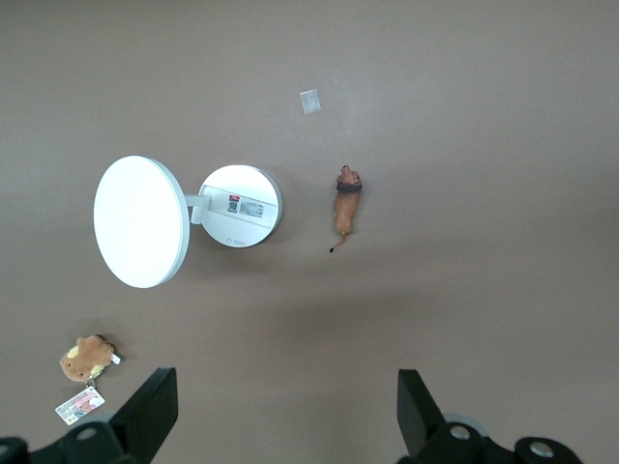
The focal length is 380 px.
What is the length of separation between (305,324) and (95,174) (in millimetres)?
395

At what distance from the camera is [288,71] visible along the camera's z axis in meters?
0.523

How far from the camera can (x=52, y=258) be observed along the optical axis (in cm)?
59.6

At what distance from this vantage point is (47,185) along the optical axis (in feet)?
1.890

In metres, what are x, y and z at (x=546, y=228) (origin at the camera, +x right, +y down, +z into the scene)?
(0.337, -0.011, 0.535)

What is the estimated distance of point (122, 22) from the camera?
0.528m

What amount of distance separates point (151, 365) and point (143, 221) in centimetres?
38.1

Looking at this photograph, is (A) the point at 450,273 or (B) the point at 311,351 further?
(B) the point at 311,351

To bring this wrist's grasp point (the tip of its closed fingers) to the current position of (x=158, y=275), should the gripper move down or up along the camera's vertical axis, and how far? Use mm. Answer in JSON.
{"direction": "up", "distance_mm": 27}

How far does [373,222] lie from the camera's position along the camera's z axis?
551mm

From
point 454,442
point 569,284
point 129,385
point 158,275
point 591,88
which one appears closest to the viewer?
point 454,442

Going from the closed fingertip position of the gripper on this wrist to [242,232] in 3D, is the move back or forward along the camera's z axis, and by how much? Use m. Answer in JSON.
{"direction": "forward", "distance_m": 0.370}

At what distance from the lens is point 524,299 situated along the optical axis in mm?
554

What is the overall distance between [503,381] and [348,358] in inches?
9.53

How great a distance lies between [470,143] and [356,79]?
18.3 cm

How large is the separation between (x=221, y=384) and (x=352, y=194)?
38.0 cm

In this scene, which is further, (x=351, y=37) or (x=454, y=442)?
(x=351, y=37)

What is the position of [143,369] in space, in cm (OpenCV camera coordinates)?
(-28.0, 22.2, 61.8)

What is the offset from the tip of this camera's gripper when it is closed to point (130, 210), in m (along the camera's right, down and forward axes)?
(-0.155, -0.086, 0.174)

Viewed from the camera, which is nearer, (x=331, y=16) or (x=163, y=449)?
(x=331, y=16)

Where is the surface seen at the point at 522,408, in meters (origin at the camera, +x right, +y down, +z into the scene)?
(0.329, 0.270, 0.582)

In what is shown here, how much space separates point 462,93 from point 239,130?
317mm

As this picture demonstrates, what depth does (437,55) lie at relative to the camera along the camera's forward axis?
50.7 centimetres

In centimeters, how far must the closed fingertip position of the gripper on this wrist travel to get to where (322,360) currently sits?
45.0

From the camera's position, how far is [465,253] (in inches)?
21.63

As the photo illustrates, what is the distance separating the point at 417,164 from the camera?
53.3 cm

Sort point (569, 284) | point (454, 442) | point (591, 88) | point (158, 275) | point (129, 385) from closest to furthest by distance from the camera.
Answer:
point (454, 442) → point (158, 275) → point (591, 88) → point (569, 284) → point (129, 385)
